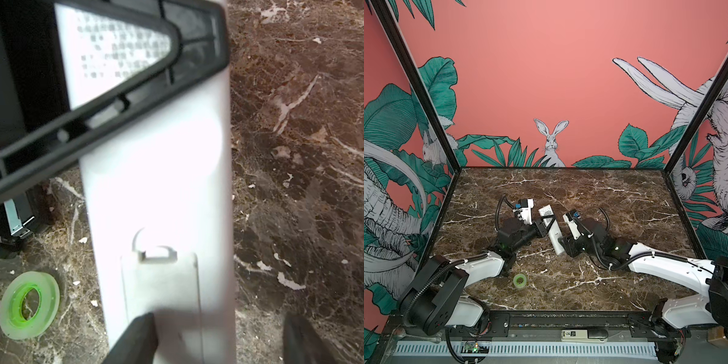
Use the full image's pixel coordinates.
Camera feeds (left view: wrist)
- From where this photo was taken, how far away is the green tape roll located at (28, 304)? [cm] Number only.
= 26.3
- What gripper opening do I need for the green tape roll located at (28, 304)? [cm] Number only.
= 5.4
